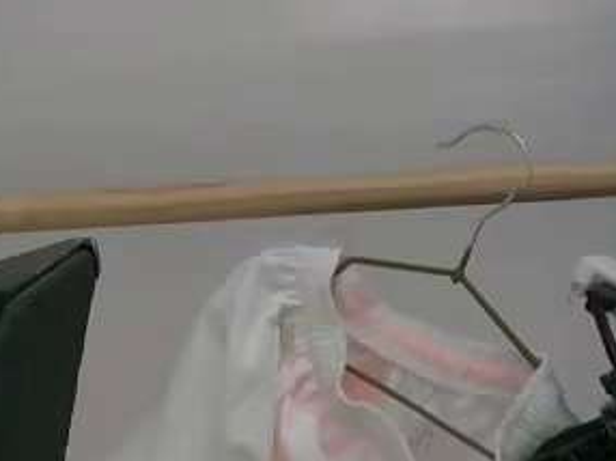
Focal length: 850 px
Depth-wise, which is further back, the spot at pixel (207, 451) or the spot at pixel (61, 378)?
the spot at pixel (207, 451)
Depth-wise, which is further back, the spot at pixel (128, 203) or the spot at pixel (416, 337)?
the spot at pixel (128, 203)
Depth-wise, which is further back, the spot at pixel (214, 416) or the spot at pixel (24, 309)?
the spot at pixel (214, 416)
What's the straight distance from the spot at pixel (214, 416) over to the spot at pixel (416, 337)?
13.5 centimetres
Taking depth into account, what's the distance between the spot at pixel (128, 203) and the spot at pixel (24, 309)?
56.1 centimetres
